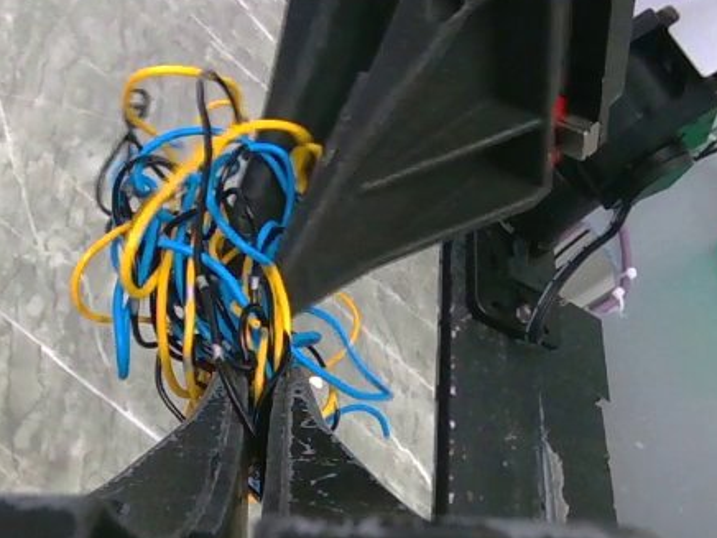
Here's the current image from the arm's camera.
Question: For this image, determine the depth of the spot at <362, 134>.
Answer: 151 millimeters

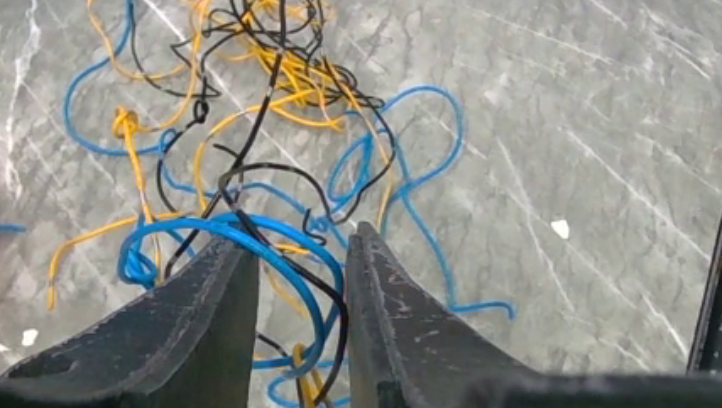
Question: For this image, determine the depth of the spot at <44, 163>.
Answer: 335 millimeters

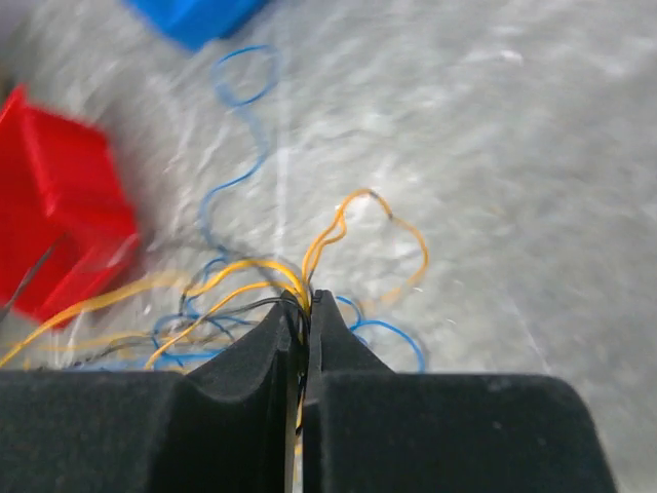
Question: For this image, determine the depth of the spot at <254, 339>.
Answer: 98 millimeters

